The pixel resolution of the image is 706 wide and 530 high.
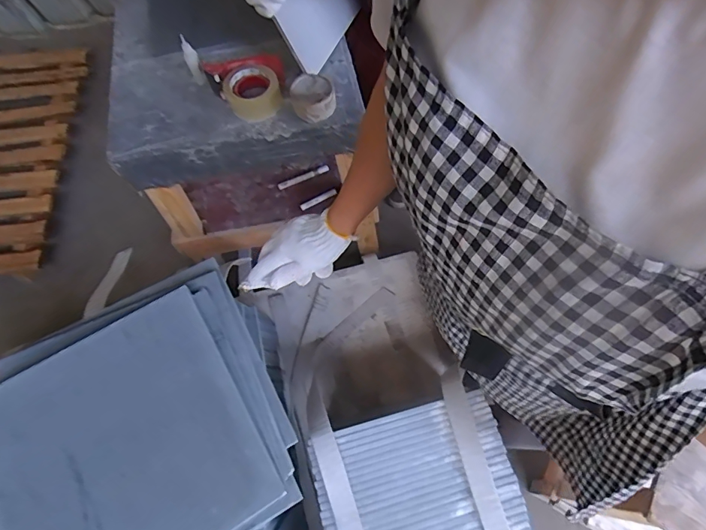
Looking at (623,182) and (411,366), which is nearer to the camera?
(623,182)

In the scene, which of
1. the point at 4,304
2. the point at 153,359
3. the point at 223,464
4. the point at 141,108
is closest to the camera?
the point at 223,464

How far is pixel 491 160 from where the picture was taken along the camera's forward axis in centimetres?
20.2

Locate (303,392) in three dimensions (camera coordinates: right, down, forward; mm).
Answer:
(-112, 302, 1017)

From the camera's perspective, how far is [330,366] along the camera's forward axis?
105.3 cm

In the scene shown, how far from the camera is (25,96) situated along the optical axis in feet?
6.018

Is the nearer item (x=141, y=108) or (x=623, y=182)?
(x=623, y=182)

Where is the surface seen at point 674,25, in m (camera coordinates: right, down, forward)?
(0.111, -0.082, 0.140)

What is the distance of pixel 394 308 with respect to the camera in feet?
3.610

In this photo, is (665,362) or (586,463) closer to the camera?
(665,362)

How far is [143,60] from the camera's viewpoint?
3.155 ft

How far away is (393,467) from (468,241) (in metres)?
0.560

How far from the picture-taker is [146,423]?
556 mm

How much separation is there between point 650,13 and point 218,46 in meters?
0.972

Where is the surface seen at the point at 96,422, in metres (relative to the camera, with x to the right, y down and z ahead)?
(-0.311, 0.193, 0.549)

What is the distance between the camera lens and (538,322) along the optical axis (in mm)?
209

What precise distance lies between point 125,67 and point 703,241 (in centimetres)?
109.4

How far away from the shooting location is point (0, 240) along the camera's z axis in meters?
1.493

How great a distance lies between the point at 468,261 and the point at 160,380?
48.2 cm

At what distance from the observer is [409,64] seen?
0.216 m

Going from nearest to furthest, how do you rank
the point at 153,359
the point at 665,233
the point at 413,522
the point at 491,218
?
the point at 665,233
the point at 491,218
the point at 153,359
the point at 413,522

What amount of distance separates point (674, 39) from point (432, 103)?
102mm

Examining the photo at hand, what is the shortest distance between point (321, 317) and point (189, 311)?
0.530 metres
